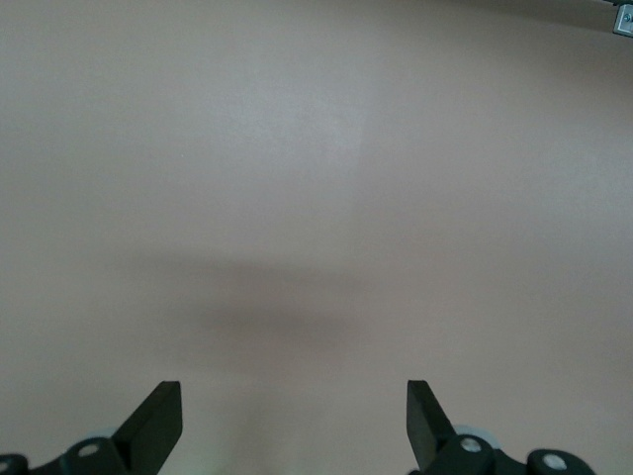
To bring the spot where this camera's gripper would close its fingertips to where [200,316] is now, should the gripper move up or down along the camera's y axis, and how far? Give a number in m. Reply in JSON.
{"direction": "down", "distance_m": 0.060}

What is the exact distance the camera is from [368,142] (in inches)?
24.07

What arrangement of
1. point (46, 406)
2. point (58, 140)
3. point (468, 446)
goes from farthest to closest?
point (46, 406), point (58, 140), point (468, 446)

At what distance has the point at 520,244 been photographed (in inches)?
26.25

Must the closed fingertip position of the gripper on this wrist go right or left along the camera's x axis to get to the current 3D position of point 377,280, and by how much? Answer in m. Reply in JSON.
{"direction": "right", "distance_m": 0.108}

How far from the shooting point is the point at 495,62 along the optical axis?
61.1cm

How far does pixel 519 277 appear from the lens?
677 mm

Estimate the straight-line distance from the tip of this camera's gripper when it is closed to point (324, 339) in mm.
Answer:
504

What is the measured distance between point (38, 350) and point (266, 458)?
42.1cm

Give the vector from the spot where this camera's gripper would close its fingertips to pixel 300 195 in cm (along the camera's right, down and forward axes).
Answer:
(-2.1, -13.6, 45.0)

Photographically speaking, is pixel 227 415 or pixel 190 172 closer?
pixel 190 172

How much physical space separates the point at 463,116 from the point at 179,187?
0.467 meters

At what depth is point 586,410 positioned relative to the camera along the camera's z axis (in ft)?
2.414

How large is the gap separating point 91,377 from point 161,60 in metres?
0.513

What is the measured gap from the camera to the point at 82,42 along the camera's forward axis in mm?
545

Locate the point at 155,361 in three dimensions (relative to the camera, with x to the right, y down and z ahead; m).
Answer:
(-0.271, 0.198, 0.631)

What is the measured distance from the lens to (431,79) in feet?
1.987

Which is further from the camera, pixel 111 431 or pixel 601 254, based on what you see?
pixel 601 254

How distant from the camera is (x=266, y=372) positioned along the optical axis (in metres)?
0.654

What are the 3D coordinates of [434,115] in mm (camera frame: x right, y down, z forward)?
(185, -204, 615)

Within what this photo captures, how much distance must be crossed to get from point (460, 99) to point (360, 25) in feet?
0.644

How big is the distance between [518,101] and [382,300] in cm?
39.9

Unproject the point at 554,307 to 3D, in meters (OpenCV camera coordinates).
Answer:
(0.428, 0.119, 0.693)

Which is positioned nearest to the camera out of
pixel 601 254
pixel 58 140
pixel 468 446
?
pixel 468 446

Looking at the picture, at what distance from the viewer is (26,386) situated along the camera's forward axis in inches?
24.17

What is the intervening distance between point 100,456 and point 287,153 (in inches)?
21.14

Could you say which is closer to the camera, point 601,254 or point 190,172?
point 190,172
